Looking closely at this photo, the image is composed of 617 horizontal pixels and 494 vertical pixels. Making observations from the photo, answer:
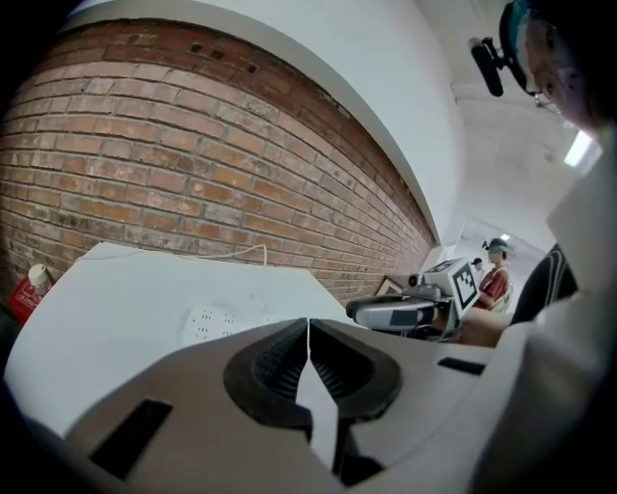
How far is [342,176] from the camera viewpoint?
0.588 metres

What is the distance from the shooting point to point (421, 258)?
191.9 cm

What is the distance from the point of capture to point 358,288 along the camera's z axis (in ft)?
3.543

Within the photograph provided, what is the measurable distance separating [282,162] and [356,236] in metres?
0.551

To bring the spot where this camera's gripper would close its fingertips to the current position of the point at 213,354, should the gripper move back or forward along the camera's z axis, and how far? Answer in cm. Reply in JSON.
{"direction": "back", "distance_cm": 5.8}

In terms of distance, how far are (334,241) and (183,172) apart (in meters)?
0.657

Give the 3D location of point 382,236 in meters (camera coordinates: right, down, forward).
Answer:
(0.522, -0.075, 0.961)

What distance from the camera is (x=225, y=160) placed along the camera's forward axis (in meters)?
0.355

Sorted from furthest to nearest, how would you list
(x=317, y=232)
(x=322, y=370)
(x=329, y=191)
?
(x=317, y=232), (x=329, y=191), (x=322, y=370)

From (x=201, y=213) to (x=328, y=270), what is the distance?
64.0 centimetres

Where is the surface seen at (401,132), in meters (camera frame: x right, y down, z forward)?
(0.407, -0.501, 0.473)

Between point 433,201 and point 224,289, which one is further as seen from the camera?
point 433,201

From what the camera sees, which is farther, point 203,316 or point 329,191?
point 329,191

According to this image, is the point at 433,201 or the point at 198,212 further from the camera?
the point at 433,201

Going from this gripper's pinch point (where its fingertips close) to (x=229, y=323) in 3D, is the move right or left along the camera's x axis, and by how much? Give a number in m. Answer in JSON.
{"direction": "left", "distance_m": 0.162}

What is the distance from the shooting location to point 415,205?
3.572 feet

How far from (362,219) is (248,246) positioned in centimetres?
60.4

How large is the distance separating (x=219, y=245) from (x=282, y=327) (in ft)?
1.492

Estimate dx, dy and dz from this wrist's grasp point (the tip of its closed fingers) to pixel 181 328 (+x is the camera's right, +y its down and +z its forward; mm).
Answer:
(-243, 98, 90)

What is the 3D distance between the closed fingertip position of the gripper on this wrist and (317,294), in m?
0.433

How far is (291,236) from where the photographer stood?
0.581 m

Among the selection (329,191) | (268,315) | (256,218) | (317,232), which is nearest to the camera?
(268,315)

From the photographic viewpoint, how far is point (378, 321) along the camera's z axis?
0.496ft

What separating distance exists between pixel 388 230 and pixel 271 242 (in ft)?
2.760

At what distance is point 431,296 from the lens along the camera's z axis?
0.156m

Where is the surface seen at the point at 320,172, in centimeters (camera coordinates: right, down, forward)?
(4.8, -29.3, 52.8)

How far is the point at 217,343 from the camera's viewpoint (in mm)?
64
